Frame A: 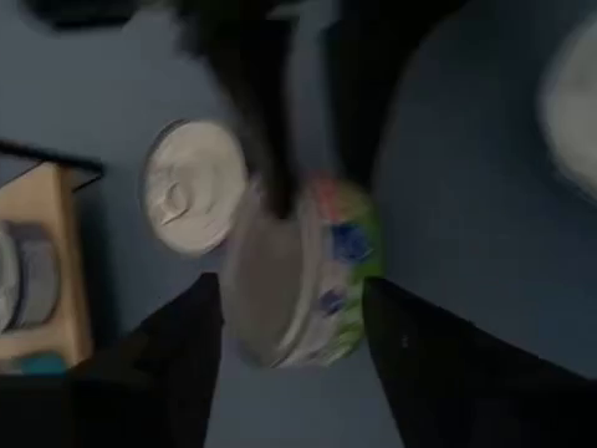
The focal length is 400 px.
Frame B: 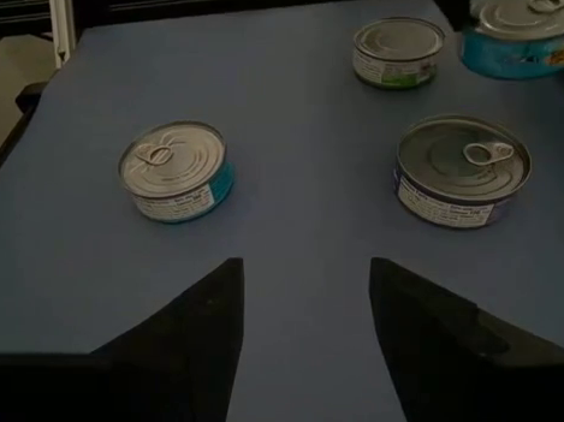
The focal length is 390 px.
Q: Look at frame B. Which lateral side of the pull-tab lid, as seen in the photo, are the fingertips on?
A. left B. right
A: A. left
